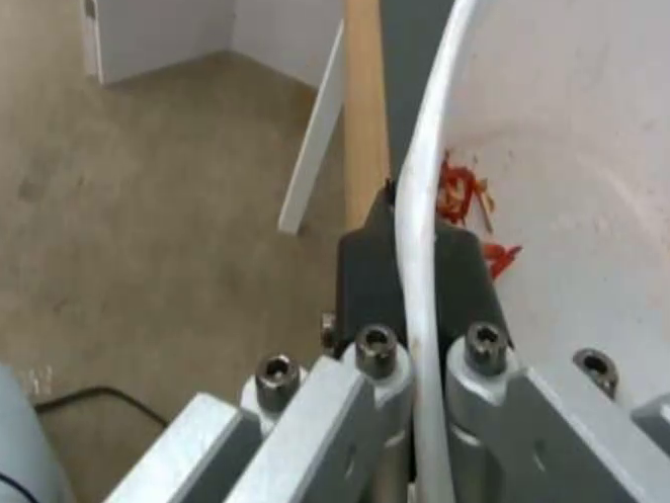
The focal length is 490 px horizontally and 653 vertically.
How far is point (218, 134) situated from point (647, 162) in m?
1.327

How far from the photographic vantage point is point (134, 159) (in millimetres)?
1306

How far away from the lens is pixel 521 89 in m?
0.182

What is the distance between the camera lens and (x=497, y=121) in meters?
0.185

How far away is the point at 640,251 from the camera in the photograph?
20.0 centimetres

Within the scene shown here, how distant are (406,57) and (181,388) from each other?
2.598 ft

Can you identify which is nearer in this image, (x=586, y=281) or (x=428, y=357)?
(x=428, y=357)

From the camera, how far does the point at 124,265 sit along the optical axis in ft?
3.849

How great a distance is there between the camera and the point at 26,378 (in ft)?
3.330

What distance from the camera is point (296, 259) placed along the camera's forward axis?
1.299m

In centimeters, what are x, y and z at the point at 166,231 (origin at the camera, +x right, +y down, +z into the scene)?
(-41.8, -3.9, 123.8)

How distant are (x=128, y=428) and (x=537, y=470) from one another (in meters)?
1.075

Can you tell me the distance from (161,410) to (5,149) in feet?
2.128

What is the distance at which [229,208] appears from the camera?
4.317 feet

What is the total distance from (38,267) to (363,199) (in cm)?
99.2

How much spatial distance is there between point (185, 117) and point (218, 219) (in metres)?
0.282

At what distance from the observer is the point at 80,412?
101.3 centimetres

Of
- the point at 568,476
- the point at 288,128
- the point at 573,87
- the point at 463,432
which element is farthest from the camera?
the point at 288,128

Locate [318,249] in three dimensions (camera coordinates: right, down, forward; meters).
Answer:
(-0.044, -0.006, 1.333)

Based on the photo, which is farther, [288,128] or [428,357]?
[288,128]

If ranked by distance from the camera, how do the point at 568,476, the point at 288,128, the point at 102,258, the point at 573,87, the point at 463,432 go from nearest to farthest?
the point at 568,476 < the point at 463,432 < the point at 573,87 < the point at 102,258 < the point at 288,128

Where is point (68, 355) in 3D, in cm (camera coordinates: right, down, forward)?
(-55.7, 16.2, 105.4)
